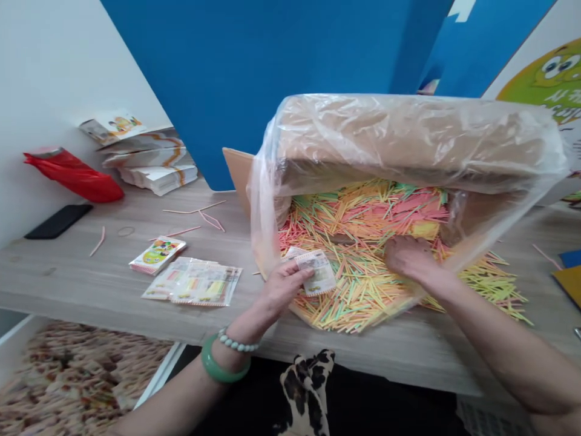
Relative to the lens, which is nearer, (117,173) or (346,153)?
(346,153)

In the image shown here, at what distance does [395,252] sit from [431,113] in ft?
0.978

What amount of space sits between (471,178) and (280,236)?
1.179 ft

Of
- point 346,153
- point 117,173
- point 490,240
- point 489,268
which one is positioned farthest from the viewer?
point 117,173

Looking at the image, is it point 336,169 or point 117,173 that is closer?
point 336,169

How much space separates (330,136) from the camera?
10.57 inches

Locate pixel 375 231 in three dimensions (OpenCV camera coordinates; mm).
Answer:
(214, 44, 461)

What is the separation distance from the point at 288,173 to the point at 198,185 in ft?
1.779

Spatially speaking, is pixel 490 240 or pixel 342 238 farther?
pixel 342 238

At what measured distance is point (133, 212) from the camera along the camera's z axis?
24.12 inches

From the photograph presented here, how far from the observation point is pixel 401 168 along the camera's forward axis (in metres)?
0.275

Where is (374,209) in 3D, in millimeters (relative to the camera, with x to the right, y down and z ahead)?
(211, -30, 465)

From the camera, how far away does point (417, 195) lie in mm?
454

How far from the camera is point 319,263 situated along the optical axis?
0.330 m

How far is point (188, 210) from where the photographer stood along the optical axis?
601 millimetres

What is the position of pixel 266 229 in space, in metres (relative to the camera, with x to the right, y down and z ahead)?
(-0.044, 0.029, 0.350)

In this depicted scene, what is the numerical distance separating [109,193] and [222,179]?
0.367 m

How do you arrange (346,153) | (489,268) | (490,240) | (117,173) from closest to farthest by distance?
1. (346,153)
2. (490,240)
3. (489,268)
4. (117,173)

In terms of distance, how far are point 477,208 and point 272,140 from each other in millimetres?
404

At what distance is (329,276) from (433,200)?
35.8cm

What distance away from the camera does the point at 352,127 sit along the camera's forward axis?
26.0 centimetres

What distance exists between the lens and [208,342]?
25.8 cm

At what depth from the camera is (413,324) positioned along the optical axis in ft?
1.098
